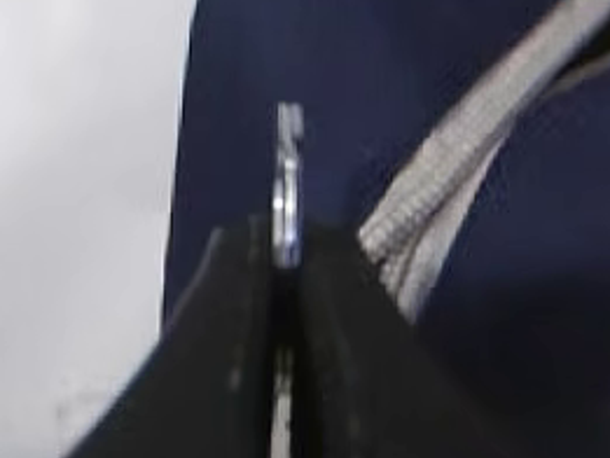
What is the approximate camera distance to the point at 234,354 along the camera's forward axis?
9.2cm

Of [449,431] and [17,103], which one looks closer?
[449,431]

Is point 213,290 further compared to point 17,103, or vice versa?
point 17,103

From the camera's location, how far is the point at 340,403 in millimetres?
87

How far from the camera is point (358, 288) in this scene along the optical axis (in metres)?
0.10

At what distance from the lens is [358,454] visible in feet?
0.26

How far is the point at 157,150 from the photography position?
493 mm

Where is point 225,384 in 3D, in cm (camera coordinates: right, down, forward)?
(-0.6, 1.1, 8.8)

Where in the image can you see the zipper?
(543, 66)

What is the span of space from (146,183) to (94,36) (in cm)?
11.2

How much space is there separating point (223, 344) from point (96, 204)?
0.38 meters

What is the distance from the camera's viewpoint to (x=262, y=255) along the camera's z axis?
0.11 meters

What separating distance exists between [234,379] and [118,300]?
352mm

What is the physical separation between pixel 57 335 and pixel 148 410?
0.35 m

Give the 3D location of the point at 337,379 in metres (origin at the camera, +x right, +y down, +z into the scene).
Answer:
(0.002, 0.011, 0.090)

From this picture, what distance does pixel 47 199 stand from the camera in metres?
0.47

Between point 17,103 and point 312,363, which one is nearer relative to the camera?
point 312,363

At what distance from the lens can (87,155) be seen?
49.0 cm
